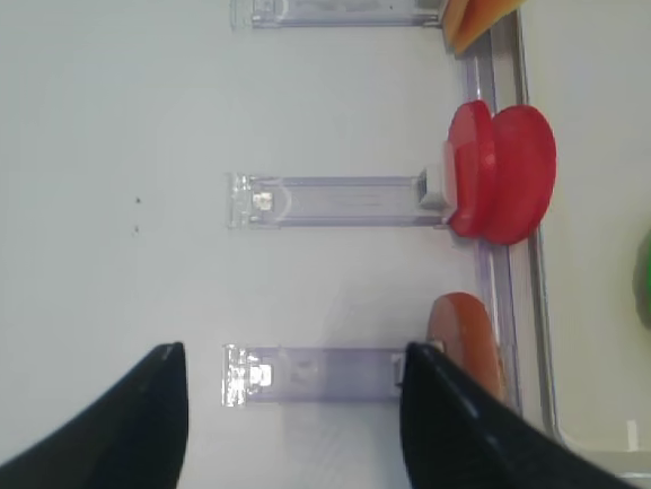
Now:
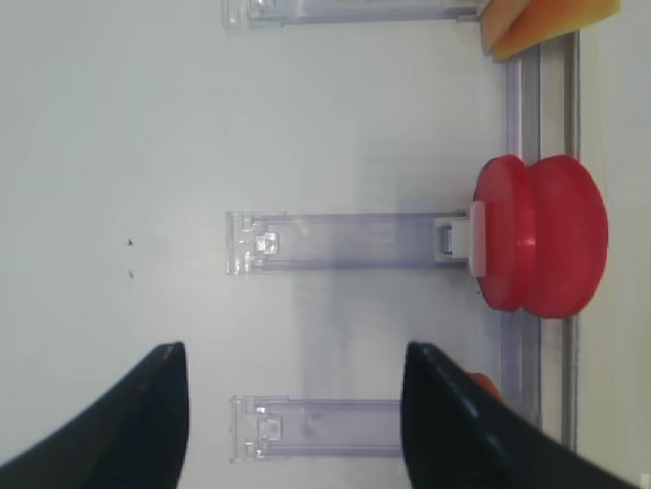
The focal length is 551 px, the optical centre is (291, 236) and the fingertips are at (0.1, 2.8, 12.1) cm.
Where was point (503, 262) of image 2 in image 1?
[470, 195]
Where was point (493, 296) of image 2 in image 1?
[462, 226]
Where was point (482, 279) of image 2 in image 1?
[453, 216]
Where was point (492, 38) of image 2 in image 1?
[452, 30]
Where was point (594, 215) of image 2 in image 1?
[545, 146]
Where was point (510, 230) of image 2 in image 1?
[475, 165]
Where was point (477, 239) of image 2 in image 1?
[448, 176]
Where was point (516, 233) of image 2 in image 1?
[479, 165]
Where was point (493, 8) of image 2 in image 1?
[451, 6]
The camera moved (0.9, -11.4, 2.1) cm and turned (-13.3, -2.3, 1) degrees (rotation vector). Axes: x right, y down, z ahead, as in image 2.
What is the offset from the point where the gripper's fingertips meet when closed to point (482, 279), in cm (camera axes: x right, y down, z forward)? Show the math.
Match in image 1: (453, 216)
Lens distortion: small
Corrected for the turn = (453, 216) rotated by (13.3, 2.3, -1) degrees = (482, 80)
Shift in y = 80 - 279 = -199 px
Pixels from centre = 80 - 236 = -156 px
Depth = (focal length * move down - pixels from centre * move ahead) / shift = (551 * (-11.4) - (-156) * 2.1) / (-199) = (-6281.4 - (-327.6)) / (-199) = -5953.8 / (-199) = 29.9 cm
Right of the camera = (x - centre x) * depth / focal length = (482 - 291) * 29.9 / 551 = 10.4 cm
Down from the camera = (y - centre y) * depth / focal length = (279 - 236) * 29.9 / 551 = 2.3 cm
From the fingertips = (right, down, depth) - fingertips = (10.4, 2.3, 29.9) - (0.1, 2.8, 12.1) = (10.3, -0.5, 17.8) cm
Between the fingers? no
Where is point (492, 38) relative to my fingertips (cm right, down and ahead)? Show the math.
Match in image 1: (452, 30)
Lens distortion: small
Corrected for the turn = (452, 30) rotated by (13.3, 2.3, -1) degrees = (494, -141)
Shift in y = -141 - 38 = -179 px
Pixels from centre = -141 - 236 = -377 px
Depth = (focal length * move down - pixels from centre * move ahead) / shift = (551 * (-11.4) - (-377) * 2.1) / (-179) = (-6281.4 - (-791.7)) / (-179) = -5489.7 / (-179) = 30.7 cm
Right of the camera: about 11.1 cm
Down from the camera: about -10.9 cm
From the fingertips = (right, down, depth) - fingertips = (11.1, -10.9, 30.7) - (0.1, 2.8, 12.1) = (11.0, -13.7, 18.6) cm
Between the fingers? no
